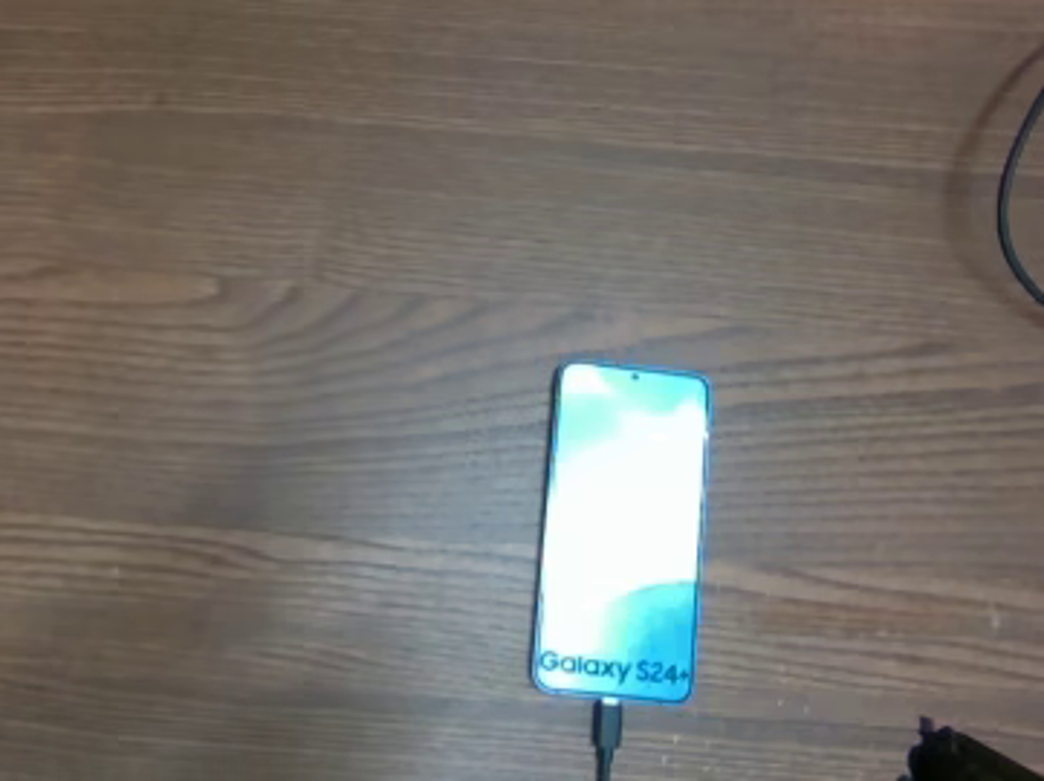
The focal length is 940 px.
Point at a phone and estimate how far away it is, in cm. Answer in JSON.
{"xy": [620, 533], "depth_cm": 44.5}
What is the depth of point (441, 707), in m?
0.436
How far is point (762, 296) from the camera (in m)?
0.475
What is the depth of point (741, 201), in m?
0.483
